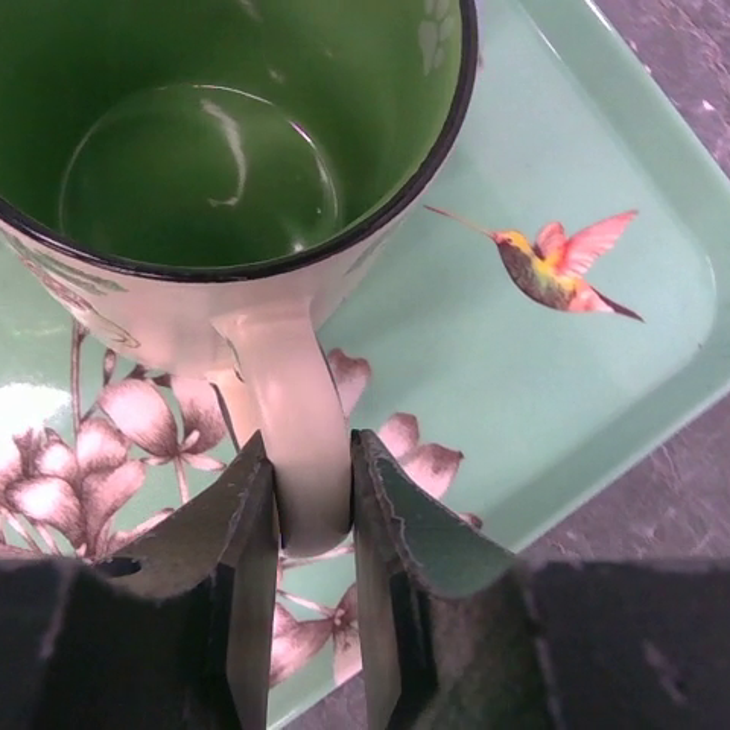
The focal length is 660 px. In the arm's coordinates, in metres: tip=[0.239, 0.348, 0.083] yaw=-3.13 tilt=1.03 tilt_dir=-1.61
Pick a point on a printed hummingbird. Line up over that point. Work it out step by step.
Printed hummingbird: at (546, 265)
Spot straight below the gripper: (315, 440)
Gap right in the image: about 0.086 m
Gap up in the image: about 0.062 m
Image right, in the arm's axes = (cos(yaw), sin(yaw)) = (cos(-3.13), sin(-3.13)) = (-1.000, -0.012)
Image up, in the arm's axes = (-sin(yaw), cos(yaw)) = (0.012, -1.000)
Move = gap right * image right + gap up * image up = 0.086 * (-1.000, -0.012) + 0.062 * (0.012, -1.000) = (-0.085, -0.063) m
New position = tip + move = (0.239, 0.348) + (-0.085, -0.063) = (0.154, 0.285) m
Distance to move = sqrt((-0.085)^2 + (-0.063)^2) = 0.106 m
Lined up already (within 0.02 m)? 0.106 >= 0.02, so no
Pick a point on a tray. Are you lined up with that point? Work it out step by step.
Tray: at (525, 396)
Spot straight below the gripper: (315, 440)
Gap right in the image: about 0.076 m
Gap up in the image: about 0.016 m
Image right, in the arm's axes = (cos(yaw), sin(yaw)) = (cos(-3.13), sin(-3.13)) = (-1.000, -0.012)
Image up, in the arm's axes = (-sin(yaw), cos(yaw)) = (0.012, -1.000)
Move = gap right * image right + gap up * image up = 0.076 * (-1.000, -0.012) + 0.016 * (0.012, -1.000) = (-0.076, -0.017) m
New position = tip + move = (0.239, 0.348) + (-0.076, -0.017) = (0.163, 0.331) m
Distance to move = sqrt((-0.076)^2 + (-0.017)^2) = 0.078 m
Lined up (within 0.02 m)? 0.078 >= 0.02, so no
